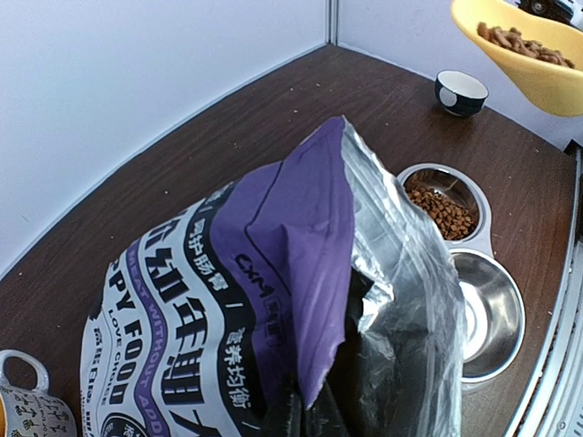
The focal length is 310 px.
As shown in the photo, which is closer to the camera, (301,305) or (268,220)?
(301,305)

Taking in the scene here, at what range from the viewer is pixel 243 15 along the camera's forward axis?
1.764ft

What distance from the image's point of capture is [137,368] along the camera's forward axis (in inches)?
5.50

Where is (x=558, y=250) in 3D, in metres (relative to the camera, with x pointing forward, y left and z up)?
(0.361, -0.409, -0.037)

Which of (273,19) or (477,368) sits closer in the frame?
(477,368)

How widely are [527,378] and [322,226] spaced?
36.4cm

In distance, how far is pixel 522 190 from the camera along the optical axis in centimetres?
43.0

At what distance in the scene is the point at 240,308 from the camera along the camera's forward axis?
11.6 cm

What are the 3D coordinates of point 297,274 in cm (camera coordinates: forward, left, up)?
(9.3, 0.0, -1.4)

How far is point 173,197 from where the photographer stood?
444 mm

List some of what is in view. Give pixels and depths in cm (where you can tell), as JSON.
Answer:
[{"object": "patterned mug", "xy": [26, 401]}, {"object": "small dark cup", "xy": [460, 91], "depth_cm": 51.5}]

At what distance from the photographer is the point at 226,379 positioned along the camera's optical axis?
0.350ft

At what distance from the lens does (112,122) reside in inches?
18.04

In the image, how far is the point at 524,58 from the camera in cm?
6.9

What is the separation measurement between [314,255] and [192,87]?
1.928ft

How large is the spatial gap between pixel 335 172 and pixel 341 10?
827 mm

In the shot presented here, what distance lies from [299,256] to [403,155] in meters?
0.437

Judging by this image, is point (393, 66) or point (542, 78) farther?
point (393, 66)
